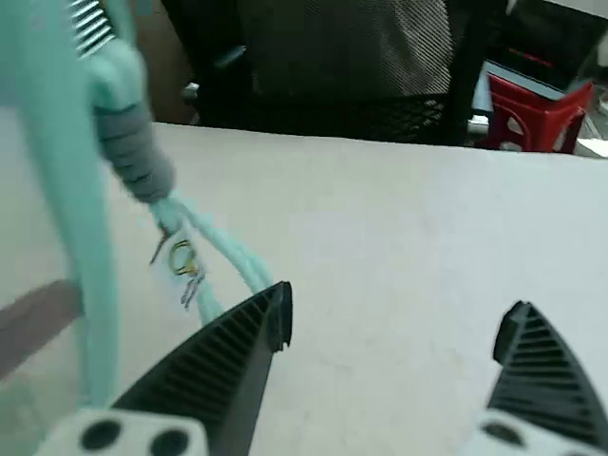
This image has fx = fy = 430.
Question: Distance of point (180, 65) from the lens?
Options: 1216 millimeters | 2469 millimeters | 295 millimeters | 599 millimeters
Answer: 1216 millimeters

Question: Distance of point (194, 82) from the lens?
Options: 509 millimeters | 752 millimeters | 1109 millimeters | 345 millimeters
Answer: 752 millimeters

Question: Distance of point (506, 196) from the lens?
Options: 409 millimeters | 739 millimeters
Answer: 409 millimeters

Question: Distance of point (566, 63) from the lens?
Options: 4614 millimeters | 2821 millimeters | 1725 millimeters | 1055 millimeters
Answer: 1055 millimeters

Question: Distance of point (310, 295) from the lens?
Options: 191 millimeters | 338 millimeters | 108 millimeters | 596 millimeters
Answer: 338 millimeters

